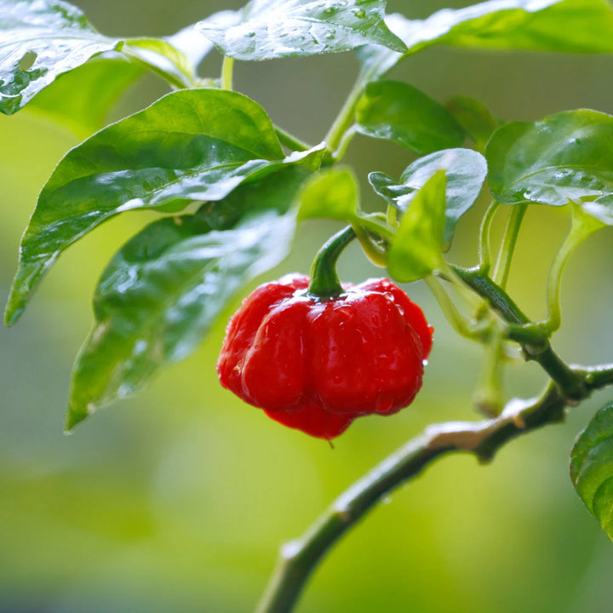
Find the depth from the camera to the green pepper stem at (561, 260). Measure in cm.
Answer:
Approximately 24.1 cm
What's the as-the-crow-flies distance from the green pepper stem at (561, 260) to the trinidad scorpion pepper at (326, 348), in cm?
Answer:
Approximately 4.9 cm
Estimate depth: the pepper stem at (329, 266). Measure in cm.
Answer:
Approximately 25.4 cm
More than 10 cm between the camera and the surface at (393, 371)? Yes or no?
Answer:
Yes
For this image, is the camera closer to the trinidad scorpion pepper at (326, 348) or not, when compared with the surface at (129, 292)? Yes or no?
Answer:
No
